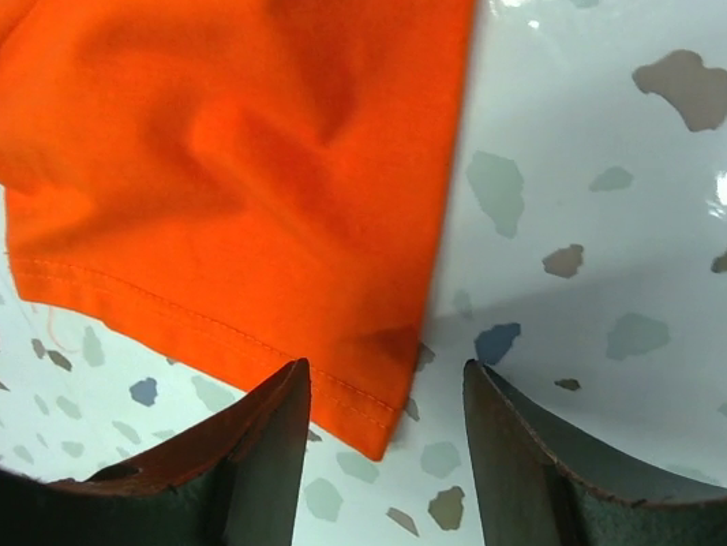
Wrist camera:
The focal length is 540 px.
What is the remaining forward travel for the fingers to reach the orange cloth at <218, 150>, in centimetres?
4.0

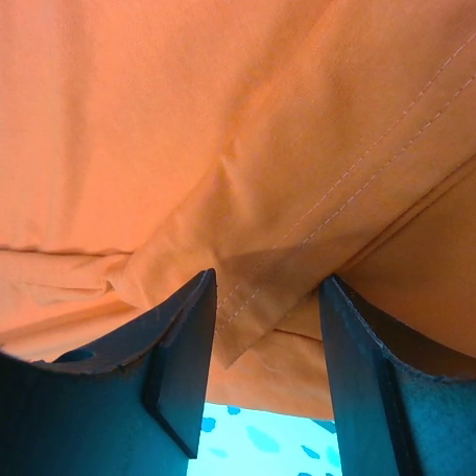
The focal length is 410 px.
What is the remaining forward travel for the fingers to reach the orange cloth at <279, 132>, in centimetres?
2.3

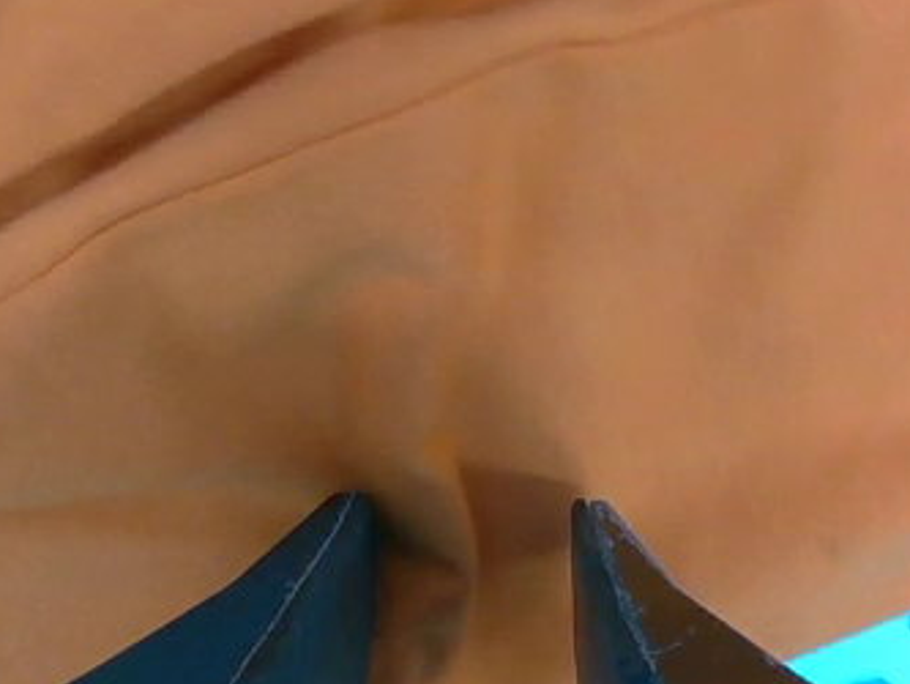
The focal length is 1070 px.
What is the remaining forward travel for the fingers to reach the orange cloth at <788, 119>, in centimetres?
3.8

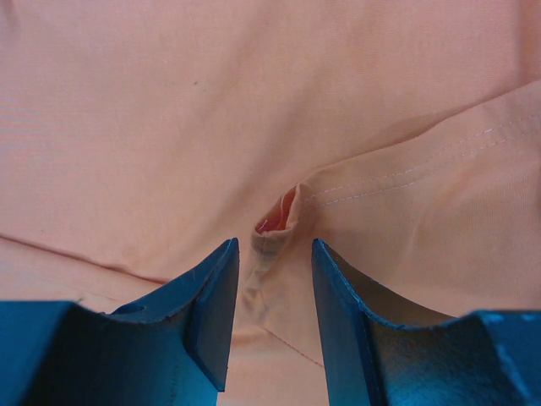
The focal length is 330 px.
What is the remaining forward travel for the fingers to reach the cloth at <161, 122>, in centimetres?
6.7

